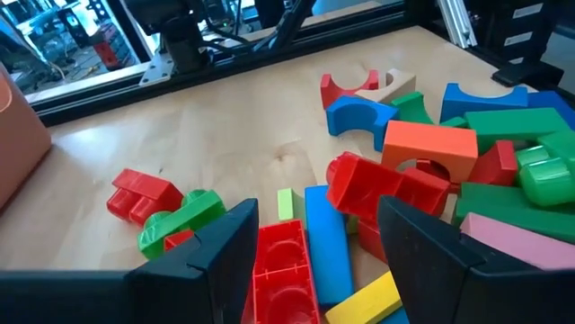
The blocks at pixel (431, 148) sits 20 centimeters from the camera.
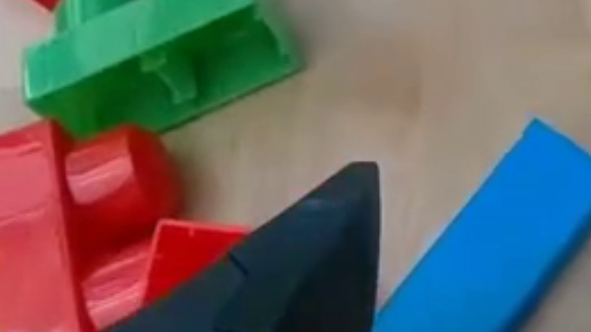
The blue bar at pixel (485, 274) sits 16 centimeters from the camera.
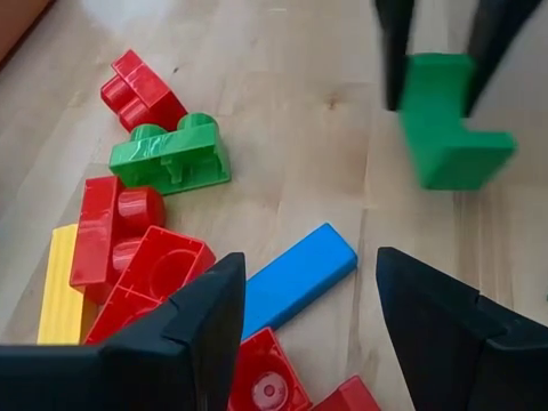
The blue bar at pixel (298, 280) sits 17 centimeters from the camera.
